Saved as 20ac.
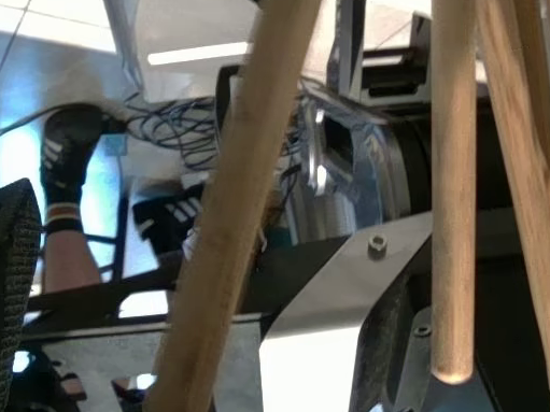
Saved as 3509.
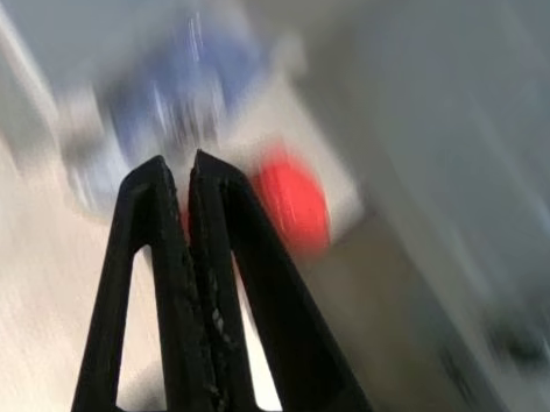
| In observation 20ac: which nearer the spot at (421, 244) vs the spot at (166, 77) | the spot at (421, 244) |
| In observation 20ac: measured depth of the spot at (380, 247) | 0.364 meters |
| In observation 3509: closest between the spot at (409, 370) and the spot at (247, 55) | the spot at (247, 55) |
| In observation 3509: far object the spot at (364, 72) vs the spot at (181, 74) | the spot at (364, 72) |
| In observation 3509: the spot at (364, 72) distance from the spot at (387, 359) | 0.396 meters |
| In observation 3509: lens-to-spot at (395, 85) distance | 1.100 meters |
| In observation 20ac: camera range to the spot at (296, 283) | 0.350 meters |
